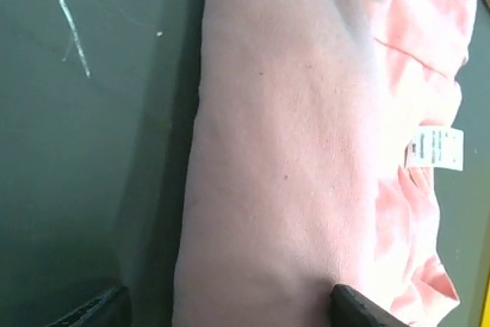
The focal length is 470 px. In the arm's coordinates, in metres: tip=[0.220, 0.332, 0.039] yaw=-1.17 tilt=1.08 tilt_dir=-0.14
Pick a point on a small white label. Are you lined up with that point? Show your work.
Small white label: at (435, 146)
Going straight down, the gripper lands at: (229, 296)
Error right in the picture ≈ 0.173 m
Error up in the picture ≈ 0.071 m
Picture right, in the arm's axes = (cos(yaw), sin(yaw)) = (cos(-1.17), sin(-1.17)) = (0.390, -0.921)
Picture up, in the arm's axes = (-sin(yaw), cos(yaw)) = (0.921, 0.390)
Move = error right × picture right + error up × picture up = 0.173 × (0.390, -0.921) + 0.071 × (0.921, 0.390) = (0.133, -0.132) m
Goal = tip + move = (0.220, 0.332) + (0.133, -0.132) = (0.353, 0.200) m
Length of the move = √(0.133² + (-0.132)²) = 0.187 m
Lined up (within 0.02 m)? 0.187 ≥ 0.02, so no
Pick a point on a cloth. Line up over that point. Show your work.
Cloth: at (324, 73)
Going straight down, the gripper lands at: (229, 296)
Error right in the picture ≈ 0.023 m
Error up in the picture ≈ 0.072 m
Picture right, in the arm's axes = (cos(yaw), sin(yaw)) = (cos(-1.17), sin(-1.17)) = (0.390, -0.921)
Picture up, in the arm's axes = (-sin(yaw), cos(yaw)) = (0.921, 0.390)
Move = error right × picture right + error up × picture up = 0.023 × (0.390, -0.921) + 0.072 × (0.921, 0.390) = (0.075, 0.007) m
Goal = tip + move = (0.220, 0.332) + (0.075, 0.007) = (0.295, 0.339) m
Length of the move = √(0.075² + 0.007²) = 0.075 m
Already lined up (within 0.02 m)? 0.075 ≥ 0.02, so no
